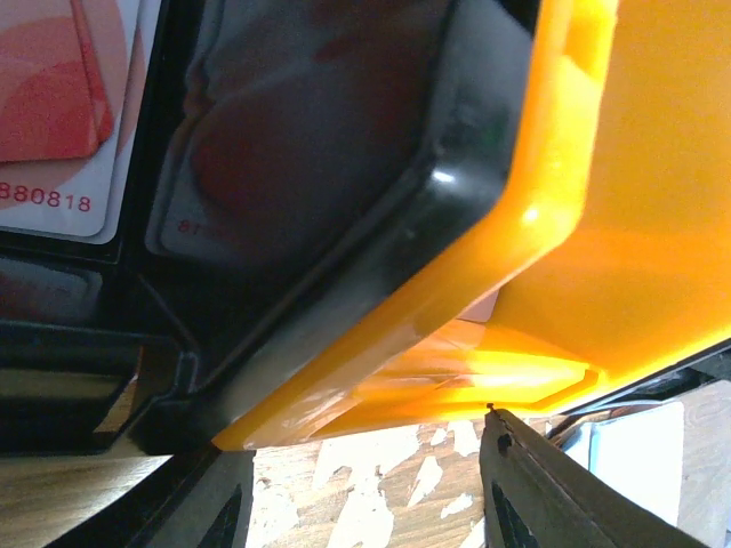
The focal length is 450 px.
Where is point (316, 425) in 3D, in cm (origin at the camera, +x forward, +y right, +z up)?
(7.2, -0.8, -2.4)

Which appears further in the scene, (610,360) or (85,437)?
(610,360)

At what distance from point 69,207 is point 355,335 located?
2.46 inches

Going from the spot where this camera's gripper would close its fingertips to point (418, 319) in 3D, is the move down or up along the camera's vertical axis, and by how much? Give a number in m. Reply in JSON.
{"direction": "up", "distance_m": 0.030}

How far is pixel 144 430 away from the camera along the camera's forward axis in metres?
0.060

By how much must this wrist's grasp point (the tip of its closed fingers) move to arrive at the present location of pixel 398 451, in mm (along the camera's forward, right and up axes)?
(53, 11, -23)

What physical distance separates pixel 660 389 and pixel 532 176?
21.7 centimetres

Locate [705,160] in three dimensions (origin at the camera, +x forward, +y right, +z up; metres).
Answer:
(0.123, 0.095, 0.033)

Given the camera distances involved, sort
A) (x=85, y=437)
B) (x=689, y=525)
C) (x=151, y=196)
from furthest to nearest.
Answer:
(x=689, y=525) → (x=151, y=196) → (x=85, y=437)

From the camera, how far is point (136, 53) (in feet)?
0.267

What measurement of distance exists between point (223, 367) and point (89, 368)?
0.051 ft

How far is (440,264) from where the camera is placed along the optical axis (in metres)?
0.041

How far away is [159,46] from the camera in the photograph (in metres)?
0.084

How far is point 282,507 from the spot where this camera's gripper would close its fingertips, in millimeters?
44

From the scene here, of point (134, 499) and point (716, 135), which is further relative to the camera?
point (716, 135)

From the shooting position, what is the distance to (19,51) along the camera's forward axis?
71 millimetres

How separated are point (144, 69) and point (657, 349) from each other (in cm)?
13.9

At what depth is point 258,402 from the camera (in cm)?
5.9

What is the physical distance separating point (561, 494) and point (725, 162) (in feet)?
0.367

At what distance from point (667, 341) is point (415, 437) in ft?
0.268

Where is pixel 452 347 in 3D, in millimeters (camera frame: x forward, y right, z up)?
(93, 18, -14)

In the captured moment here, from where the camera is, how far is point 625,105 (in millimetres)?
138

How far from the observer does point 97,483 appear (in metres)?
0.090

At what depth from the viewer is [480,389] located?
107 millimetres

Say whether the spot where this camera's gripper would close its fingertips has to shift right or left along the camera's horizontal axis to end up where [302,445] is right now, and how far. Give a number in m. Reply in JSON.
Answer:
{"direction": "left", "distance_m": 0.018}

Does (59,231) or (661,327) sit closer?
(59,231)

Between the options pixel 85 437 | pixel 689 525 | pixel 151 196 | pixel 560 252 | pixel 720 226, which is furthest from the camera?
pixel 689 525
